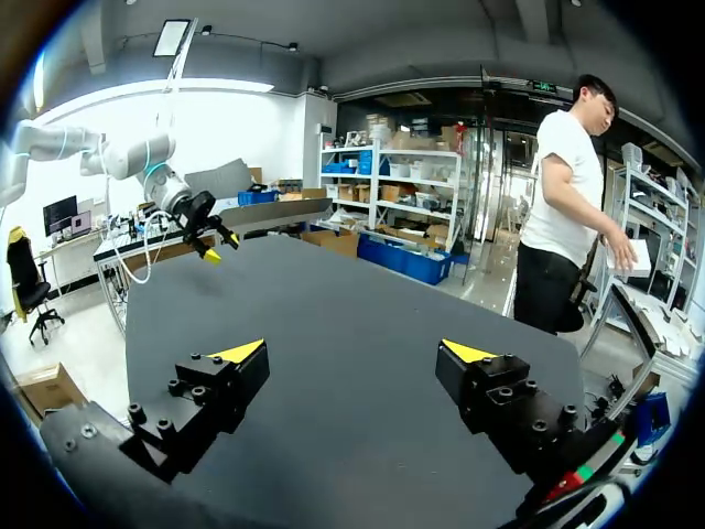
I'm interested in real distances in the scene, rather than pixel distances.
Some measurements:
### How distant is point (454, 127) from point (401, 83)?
around 4.6 ft

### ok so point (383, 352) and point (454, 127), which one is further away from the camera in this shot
point (454, 127)

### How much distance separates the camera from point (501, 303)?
around 6.5 ft

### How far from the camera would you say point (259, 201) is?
around 7.3 ft

